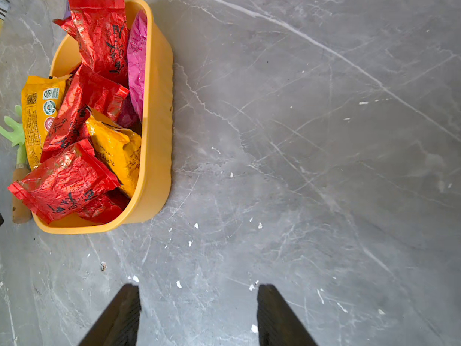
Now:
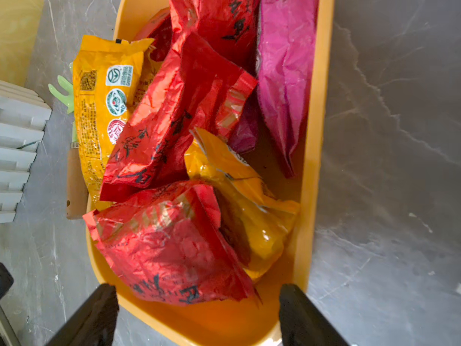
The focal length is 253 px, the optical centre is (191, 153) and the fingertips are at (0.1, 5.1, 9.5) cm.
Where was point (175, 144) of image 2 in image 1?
[82, 123]
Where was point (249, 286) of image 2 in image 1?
[116, 180]
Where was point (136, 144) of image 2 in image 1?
[60, 126]
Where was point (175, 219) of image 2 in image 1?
[73, 159]
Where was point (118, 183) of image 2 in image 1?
[50, 148]
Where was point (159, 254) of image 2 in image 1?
[68, 180]
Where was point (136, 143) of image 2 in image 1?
[60, 125]
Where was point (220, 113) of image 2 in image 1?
[110, 108]
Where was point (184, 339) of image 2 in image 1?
[86, 227]
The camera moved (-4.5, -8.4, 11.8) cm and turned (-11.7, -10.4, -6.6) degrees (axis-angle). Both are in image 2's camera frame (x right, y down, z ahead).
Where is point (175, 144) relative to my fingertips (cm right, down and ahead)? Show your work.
Same point in image 1: (82, 123)
Lens distortion: small
Without the rotation = (82, 123) rotated by (11.7, 10.4, 6.6) degrees = (136, 62)
Parallax in y = 62 - 144 = -82 px
Pixels from centre = 62 - 153 = -91 px
Depth = (focal length * move down - pixels from centre * move ahead) / parallax = (253 * (-8.4) - (-91) * 11.8) / (-82) = (-2125.2 - (-1073.8)) / (-82) = -1051.4 / (-82) = 12.8 cm
Right of the camera = (x - centre x) * depth / focal length = (175 - 191) * 12.8 / 253 = -0.8 cm
Down from the camera = (y - centre y) * depth / focal length = (144 - 153) * 12.8 / 253 = -0.5 cm
From the fingertips = (right, down, depth) - fingertips = (-0.8, -0.5, 12.8) - (0.1, 5.1, 9.5) = (-0.9, -5.6, 3.3) cm
Between the fingers? no
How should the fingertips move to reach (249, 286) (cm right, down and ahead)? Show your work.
Same point in image 1: (116, 180)
Lens distortion: small
Without the rotation = (116, 180) rotated by (11.7, 10.4, 6.6) degrees = (164, 122)
Parallax in y = 122 - 286 = -164 px
Pixels from centre = 122 - 153 = -31 px
Depth = (focal length * move down - pixels from centre * move ahead) / parallax = (253 * (-8.4) - (-31) * 11.8) / (-164) = (-2125.2 - (-365.8)) / (-164) = -1759.4 / (-164) = 10.7 cm
Right of the camera ~ 2.4 cm
Down from the camera ~ 5.2 cm
From the fingertips = (right, down, depth) - fingertips = (2.4, 5.2, 10.7) - (0.1, 5.1, 9.5) = (2.3, 0.1, 1.2) cm
Between the fingers? maybe
